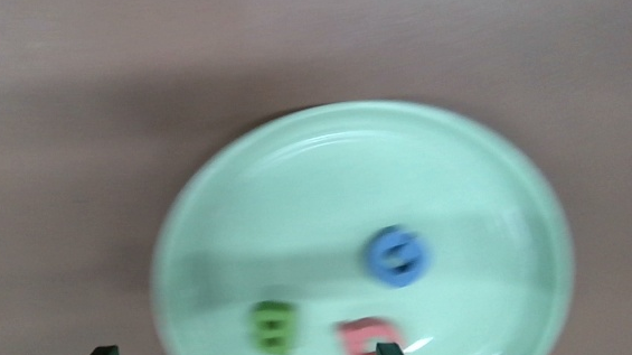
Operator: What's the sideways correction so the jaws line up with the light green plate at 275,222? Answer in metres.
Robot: right 0.011 m
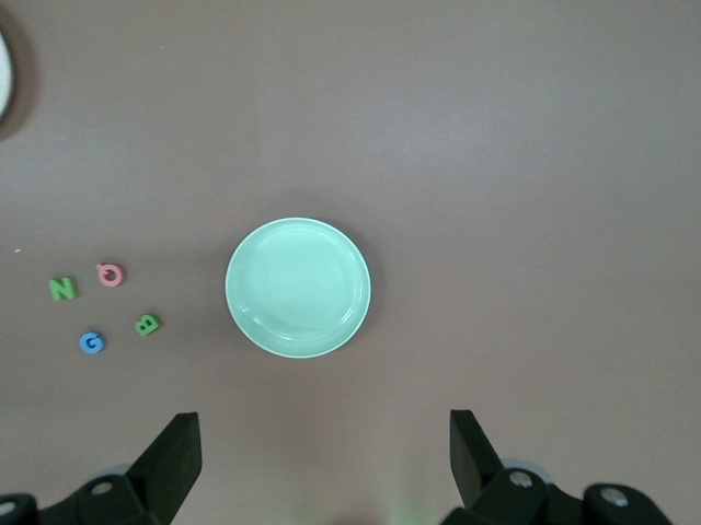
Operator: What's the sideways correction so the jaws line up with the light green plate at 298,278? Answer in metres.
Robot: left 0.062 m
